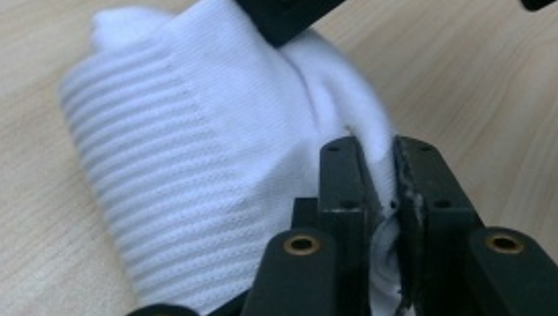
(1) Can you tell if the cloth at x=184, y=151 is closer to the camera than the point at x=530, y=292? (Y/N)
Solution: N
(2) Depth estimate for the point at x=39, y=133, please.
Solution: 13.6 cm
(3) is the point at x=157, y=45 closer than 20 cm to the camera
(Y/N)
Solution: Y
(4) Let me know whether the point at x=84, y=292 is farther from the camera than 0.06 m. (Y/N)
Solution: Y
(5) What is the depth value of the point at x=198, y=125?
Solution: 8.8 cm
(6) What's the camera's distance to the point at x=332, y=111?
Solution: 9.9 cm
